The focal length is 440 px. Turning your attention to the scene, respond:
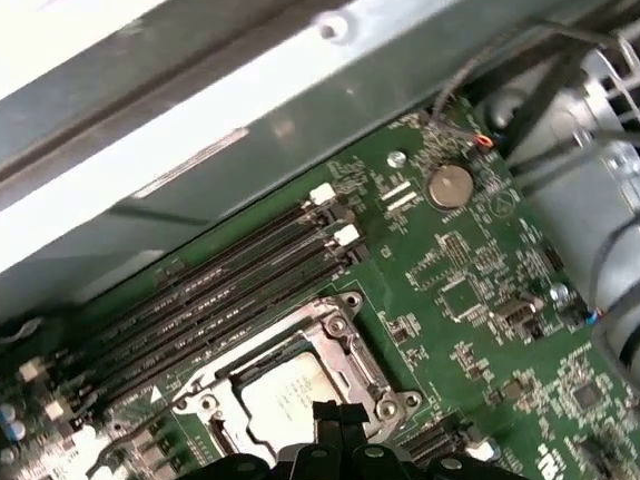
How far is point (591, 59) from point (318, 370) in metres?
0.197

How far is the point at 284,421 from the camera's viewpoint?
199mm

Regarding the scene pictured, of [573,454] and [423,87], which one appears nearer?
[423,87]

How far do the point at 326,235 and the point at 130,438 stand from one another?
13.2cm

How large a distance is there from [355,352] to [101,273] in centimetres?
11.8

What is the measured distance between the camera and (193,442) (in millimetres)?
205

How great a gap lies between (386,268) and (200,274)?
0.087 metres

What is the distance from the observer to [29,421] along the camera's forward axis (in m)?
0.199

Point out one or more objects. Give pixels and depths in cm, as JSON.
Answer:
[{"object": "cpu", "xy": [282, 398], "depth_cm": 19.9}]

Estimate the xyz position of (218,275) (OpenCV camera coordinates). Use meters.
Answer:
(-0.047, 0.017, 0.203)

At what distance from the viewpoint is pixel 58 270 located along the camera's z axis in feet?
0.468

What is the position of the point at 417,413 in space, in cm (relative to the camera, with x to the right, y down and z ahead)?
(4.7, 8.3, 21.0)

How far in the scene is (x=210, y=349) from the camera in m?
0.204

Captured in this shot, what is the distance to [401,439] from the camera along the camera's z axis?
0.688ft

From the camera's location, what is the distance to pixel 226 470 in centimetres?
10.3

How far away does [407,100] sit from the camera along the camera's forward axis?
0.196 m

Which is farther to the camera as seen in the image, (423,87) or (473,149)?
(473,149)
